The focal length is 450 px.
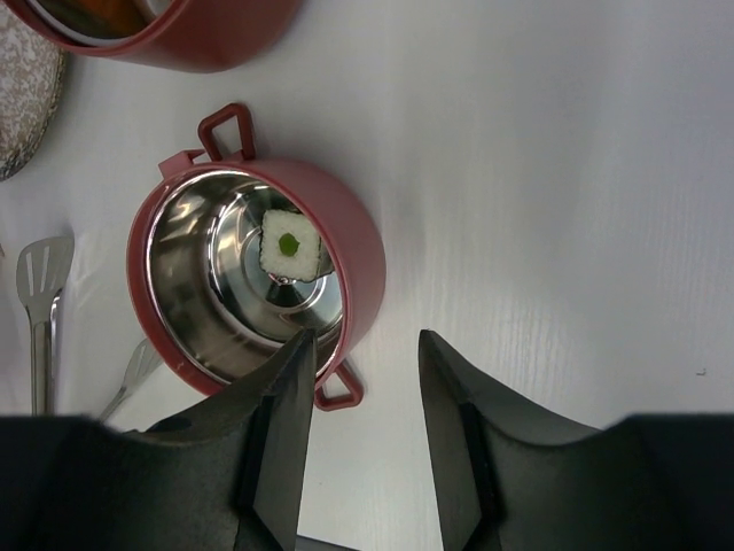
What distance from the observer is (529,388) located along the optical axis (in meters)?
0.277

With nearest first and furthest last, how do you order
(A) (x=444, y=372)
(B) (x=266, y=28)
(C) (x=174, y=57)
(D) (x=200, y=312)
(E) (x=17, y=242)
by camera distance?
(A) (x=444, y=372) < (C) (x=174, y=57) < (B) (x=266, y=28) < (D) (x=200, y=312) < (E) (x=17, y=242)

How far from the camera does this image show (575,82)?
0.226 metres

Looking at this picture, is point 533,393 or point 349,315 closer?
point 349,315

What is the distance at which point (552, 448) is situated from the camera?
1.69 inches

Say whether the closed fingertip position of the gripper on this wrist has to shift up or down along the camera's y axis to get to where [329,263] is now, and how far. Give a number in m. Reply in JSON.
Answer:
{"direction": "up", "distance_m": 0.030}

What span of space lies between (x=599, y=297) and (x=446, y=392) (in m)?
0.189

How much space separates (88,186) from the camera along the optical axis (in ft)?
1.140

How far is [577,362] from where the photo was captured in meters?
0.264

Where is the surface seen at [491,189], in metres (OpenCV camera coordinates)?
(0.068, -0.051, 0.253)

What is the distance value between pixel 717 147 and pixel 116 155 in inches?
14.82

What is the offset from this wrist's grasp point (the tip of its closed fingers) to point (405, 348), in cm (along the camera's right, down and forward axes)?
(2.4, 2.5, 14.8)

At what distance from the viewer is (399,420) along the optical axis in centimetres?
31.5

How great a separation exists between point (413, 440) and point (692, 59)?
0.885ft

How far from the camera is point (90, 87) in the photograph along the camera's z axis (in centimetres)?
32.1

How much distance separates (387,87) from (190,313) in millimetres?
188

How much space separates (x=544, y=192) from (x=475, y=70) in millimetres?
75

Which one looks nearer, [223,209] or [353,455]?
[223,209]

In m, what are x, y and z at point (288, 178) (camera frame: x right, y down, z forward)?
(-0.043, -0.053, 0.234)

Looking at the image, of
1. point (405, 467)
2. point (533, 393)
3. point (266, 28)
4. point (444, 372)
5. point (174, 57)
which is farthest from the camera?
point (405, 467)

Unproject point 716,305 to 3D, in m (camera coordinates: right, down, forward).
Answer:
(0.181, 0.013, 0.233)

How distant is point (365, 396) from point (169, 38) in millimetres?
241

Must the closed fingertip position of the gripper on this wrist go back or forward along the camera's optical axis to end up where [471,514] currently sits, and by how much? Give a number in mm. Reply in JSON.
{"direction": "back", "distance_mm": 74}

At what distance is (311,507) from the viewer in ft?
1.196

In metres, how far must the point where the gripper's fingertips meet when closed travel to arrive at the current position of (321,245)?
0.132

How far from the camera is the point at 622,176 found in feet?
0.757

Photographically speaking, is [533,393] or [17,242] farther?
[17,242]
